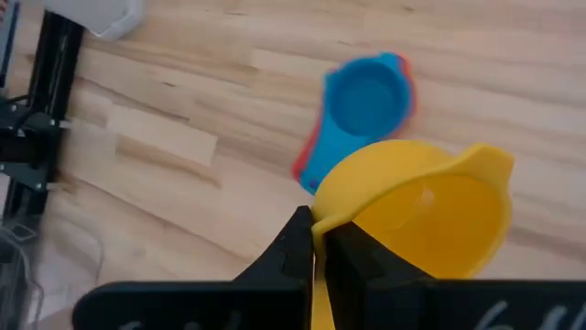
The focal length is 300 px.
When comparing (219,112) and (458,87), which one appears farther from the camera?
(219,112)

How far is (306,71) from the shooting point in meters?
0.349

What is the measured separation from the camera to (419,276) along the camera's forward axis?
61mm

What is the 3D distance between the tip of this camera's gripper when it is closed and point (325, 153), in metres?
0.170

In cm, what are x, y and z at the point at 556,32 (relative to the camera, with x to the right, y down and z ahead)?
(23.8, -11.9, 26.5)

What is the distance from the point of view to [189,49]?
1.351 ft

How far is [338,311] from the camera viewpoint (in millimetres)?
82

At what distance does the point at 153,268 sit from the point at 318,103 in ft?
1.064

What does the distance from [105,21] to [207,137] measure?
22.6 centimetres

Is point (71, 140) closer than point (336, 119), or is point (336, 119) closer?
point (336, 119)

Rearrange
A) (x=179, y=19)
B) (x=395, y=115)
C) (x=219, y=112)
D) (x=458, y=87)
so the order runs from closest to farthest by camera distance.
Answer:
(x=395, y=115), (x=458, y=87), (x=219, y=112), (x=179, y=19)

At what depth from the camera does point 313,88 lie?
345 millimetres

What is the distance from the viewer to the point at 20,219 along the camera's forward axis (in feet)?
1.643

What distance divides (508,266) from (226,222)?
11.93 inches

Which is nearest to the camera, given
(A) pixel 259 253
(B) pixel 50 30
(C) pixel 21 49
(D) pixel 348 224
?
(D) pixel 348 224

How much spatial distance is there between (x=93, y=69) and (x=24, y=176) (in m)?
0.216

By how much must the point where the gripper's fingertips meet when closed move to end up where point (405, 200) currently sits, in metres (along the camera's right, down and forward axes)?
(0.042, -0.003, 0.027)

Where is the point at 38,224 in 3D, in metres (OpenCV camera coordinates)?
(-0.434, 0.100, 0.512)

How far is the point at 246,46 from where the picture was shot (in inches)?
14.93

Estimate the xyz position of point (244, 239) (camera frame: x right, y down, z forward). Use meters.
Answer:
(-0.057, 0.092, 0.372)

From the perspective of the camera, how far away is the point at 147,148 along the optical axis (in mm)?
434

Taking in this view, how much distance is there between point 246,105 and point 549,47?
1.016 ft

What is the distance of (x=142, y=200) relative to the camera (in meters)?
0.435

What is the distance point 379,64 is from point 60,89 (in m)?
0.513

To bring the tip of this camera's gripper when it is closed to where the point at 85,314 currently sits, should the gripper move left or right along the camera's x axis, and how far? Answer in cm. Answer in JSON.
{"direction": "left", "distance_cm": 3.6}

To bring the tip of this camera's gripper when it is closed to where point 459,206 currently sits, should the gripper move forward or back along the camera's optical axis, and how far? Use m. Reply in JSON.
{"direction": "forward", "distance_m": 0.020}

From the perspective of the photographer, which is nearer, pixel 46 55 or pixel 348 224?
pixel 348 224
